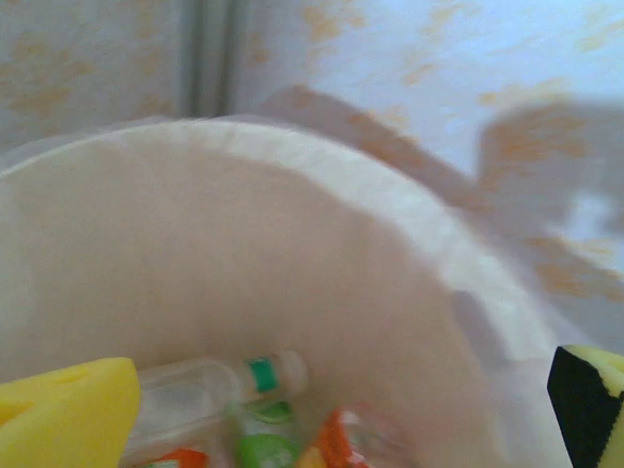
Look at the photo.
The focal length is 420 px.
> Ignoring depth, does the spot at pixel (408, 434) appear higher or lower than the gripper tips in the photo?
lower
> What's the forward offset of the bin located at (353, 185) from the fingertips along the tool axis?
about 15.2 centimeters
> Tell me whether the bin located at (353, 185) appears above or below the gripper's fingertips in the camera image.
above
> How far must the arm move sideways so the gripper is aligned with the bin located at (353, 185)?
0.6 centimeters right
